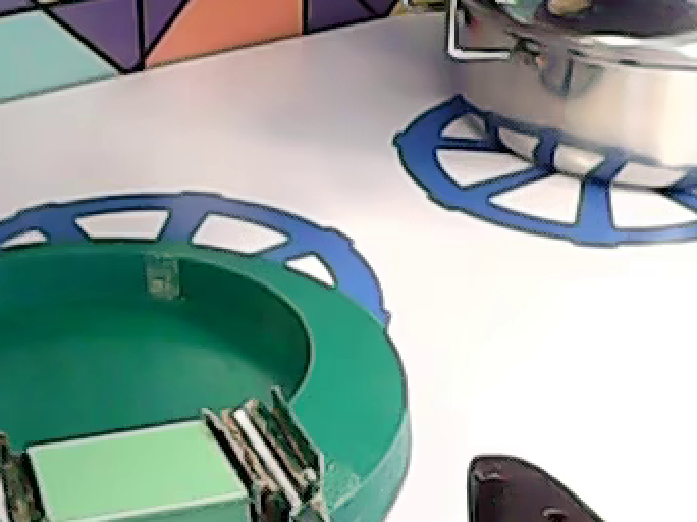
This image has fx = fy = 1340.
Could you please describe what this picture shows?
A round green object with a light green block sits over a blue slotted ring on a white surface, with a shiny metal pot on another blue ring and colourful geometric tiles behind.
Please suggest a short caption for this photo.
Toy-like stovetop with cookware
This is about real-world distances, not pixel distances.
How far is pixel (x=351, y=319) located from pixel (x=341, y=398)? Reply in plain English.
My estimate is 2.9 cm.
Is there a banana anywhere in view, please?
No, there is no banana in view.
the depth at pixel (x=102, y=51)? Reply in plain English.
Close to 43.2 cm.
